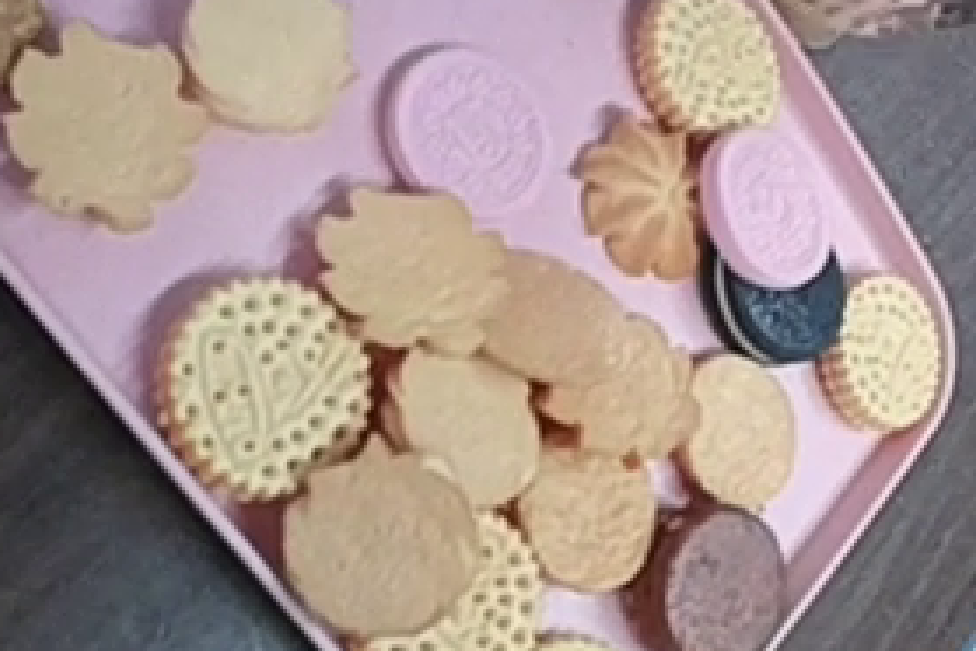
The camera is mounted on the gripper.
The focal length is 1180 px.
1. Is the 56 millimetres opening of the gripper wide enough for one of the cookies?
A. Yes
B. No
A
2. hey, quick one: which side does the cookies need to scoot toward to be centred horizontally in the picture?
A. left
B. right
B
